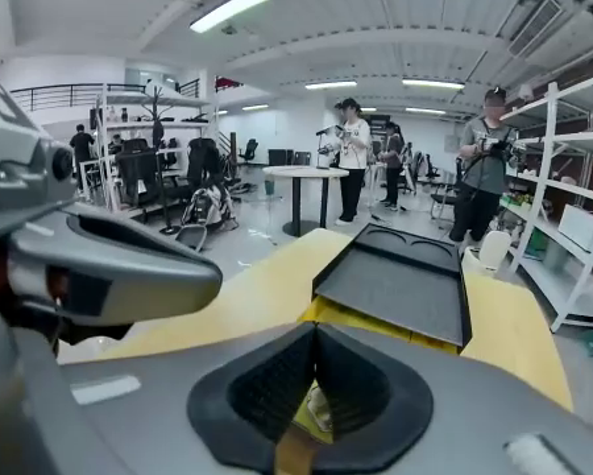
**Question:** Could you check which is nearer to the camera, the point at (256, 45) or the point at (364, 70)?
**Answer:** The point at (256, 45).

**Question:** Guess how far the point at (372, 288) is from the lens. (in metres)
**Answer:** ~1.17 metres.

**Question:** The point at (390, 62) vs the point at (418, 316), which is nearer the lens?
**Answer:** The point at (418, 316).

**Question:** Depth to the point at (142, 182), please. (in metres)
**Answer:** ~9.20 metres.

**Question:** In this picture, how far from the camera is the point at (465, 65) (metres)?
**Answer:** ~8.64 metres.

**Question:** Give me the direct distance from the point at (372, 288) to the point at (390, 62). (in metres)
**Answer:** ~18.99 metres.

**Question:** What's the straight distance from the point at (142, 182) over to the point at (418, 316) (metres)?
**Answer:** ~12.60 metres.

